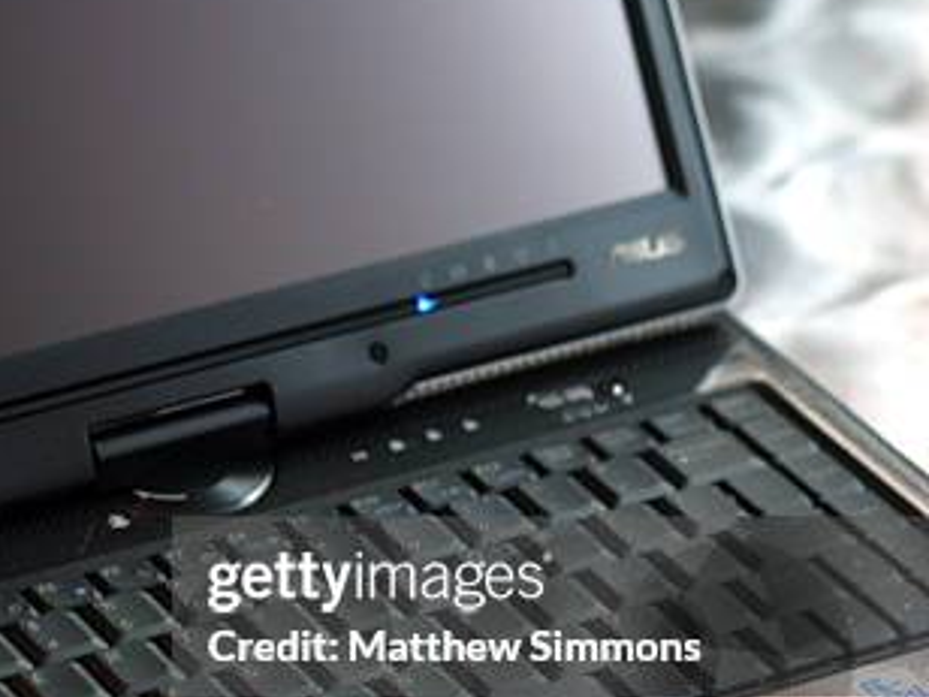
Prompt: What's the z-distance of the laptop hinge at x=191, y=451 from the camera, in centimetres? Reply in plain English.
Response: Seen from the camera, the laptop hinge at x=191, y=451 lies at a depth of 128.1 cm.

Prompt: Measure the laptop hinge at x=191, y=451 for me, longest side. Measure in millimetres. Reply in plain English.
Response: The length of the laptop hinge at x=191, y=451 is about 43 mm.

